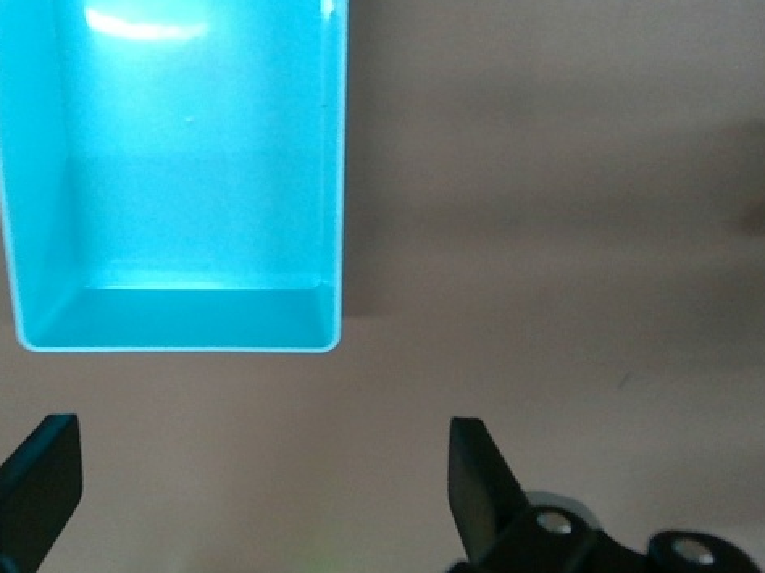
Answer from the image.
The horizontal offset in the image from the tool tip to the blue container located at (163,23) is 10.3 centimeters left.
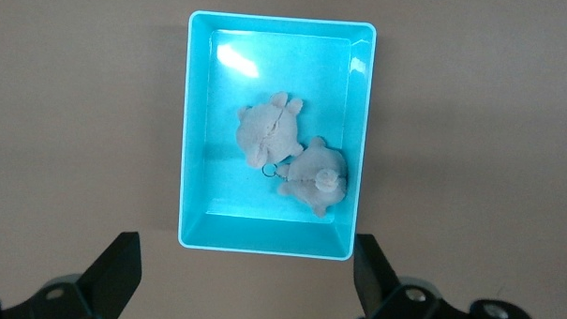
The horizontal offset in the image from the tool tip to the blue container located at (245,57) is 3.0 centimeters left.
